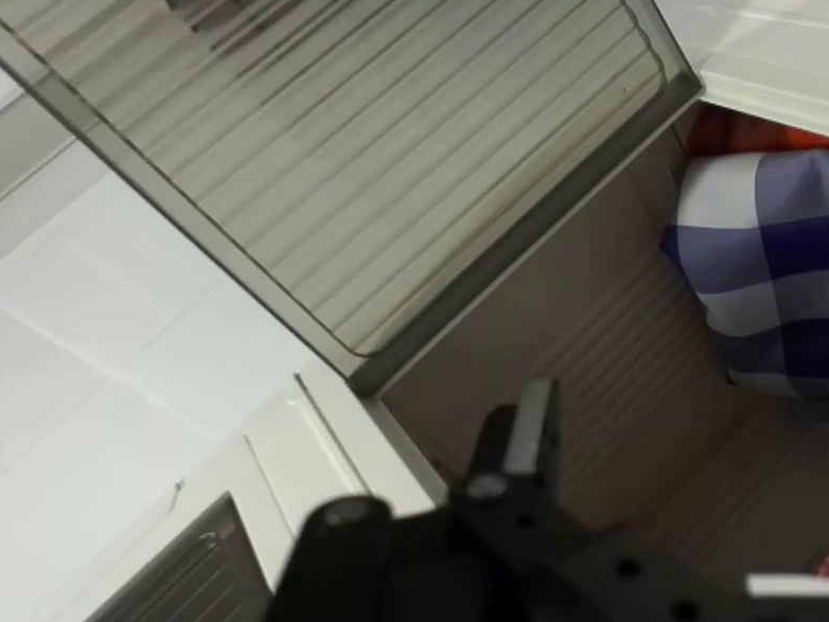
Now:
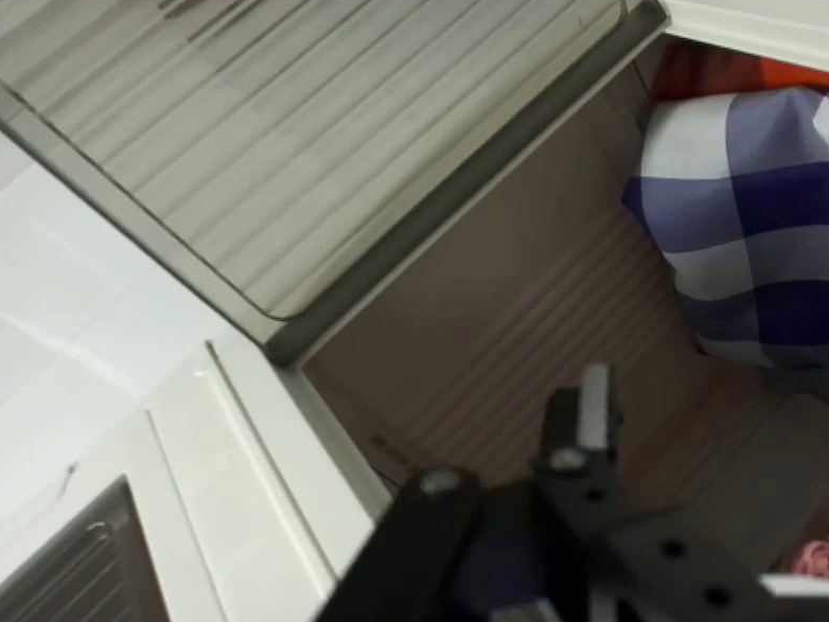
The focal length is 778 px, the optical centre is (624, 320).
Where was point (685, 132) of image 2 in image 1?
[717, 186]
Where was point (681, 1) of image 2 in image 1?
[714, 73]
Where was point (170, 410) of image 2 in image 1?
[266, 435]
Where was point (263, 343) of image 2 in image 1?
[348, 376]
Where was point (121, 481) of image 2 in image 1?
[226, 497]
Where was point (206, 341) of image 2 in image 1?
[294, 374]
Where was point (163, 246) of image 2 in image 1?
[268, 292]
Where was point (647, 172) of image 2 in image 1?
[682, 221]
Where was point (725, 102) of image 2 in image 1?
[754, 160]
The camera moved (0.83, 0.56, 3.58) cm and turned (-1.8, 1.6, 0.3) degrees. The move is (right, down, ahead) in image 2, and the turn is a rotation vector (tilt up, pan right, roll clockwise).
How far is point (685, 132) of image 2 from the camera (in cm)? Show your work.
In image 1: (717, 186)
Lens distortion: small
Corrected for the turn = (717, 186) rotated by (1.8, -1.6, -0.3) degrees = (695, 161)
Disparity in y = 161 - 132 = 29 px
Pixels from centre = 161 - 320 = -159 px
Depth = (focal length * move down - pixels from centre * move ahead) / disparity = (778 * 0.56 - (-159) * 3.58) / 29 = (435.68 - (-569.22)) / 29 = 1004.9 / 29 = 34.7 cm
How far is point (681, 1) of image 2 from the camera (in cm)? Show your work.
In image 1: (714, 73)
Lens distortion: small
Corrected for the turn = (714, 73) rotated by (1.8, -1.6, -0.3) degrees = (692, 46)
Disparity in y = 46 - 1 = 45 px
Pixels from centre = 46 - 320 = -274 px
Depth = (focal length * move down - pixels from centre * move ahead) / disparity = (778 * 0.56 - (-274) * 3.58) / 45 = (435.68 - (-980.92)) / 45 = 1416.6 / 45 = 31.5 cm
